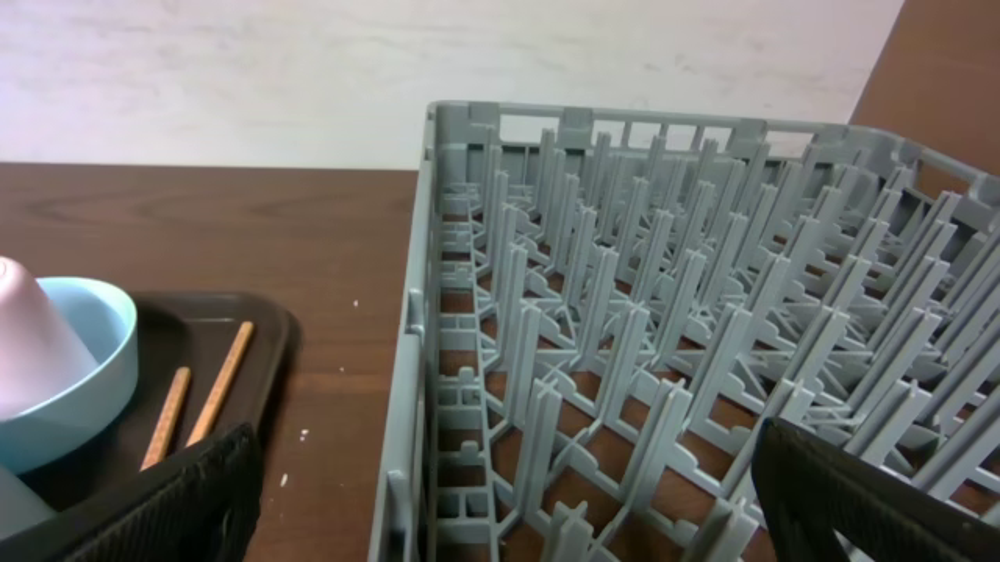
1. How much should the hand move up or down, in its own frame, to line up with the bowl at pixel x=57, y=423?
down: 9.0 centimetres
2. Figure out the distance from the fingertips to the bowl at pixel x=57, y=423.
25.4 centimetres
